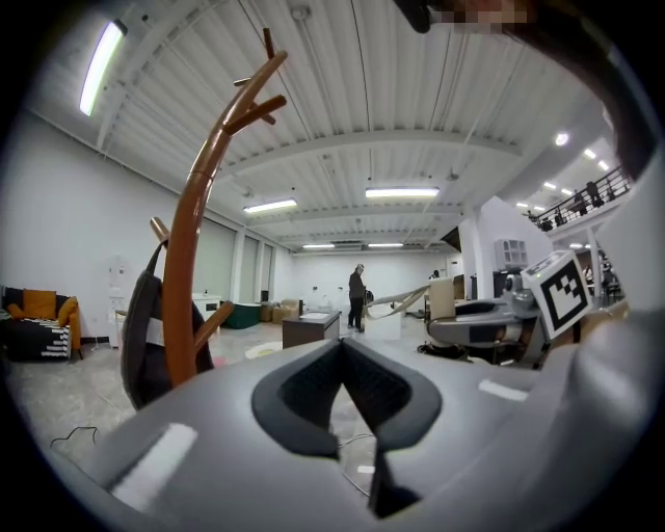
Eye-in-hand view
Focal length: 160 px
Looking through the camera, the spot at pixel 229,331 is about 2.77 m away.
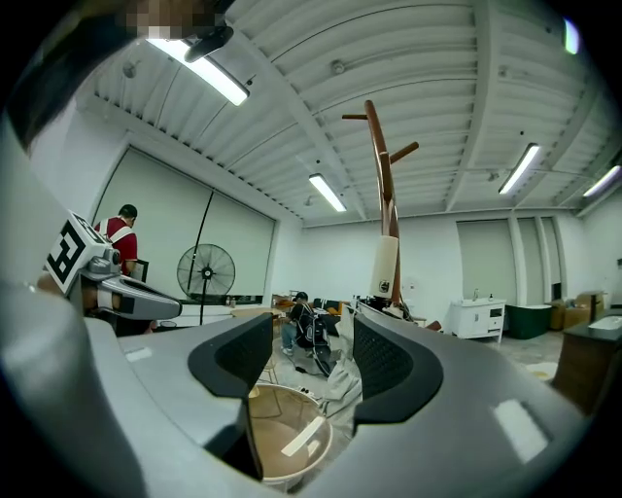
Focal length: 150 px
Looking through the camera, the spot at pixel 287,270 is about 3.78 m away.
